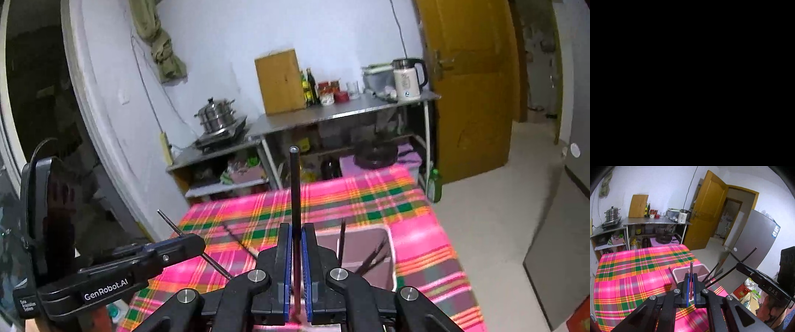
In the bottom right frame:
**Work out whether the point at 742,207 or the pink utensil caddy at 701,268 is the more distant one.**
The point at 742,207.

**closer to camera: the point at 676,280 or the point at 746,209?**
The point at 676,280.

**how far away is the point at 644,267 from the camera in this shot
(Unit: metres)**
0.39 m.

**The point at 712,202 — depth? (Unit: metres)**
1.39 m.

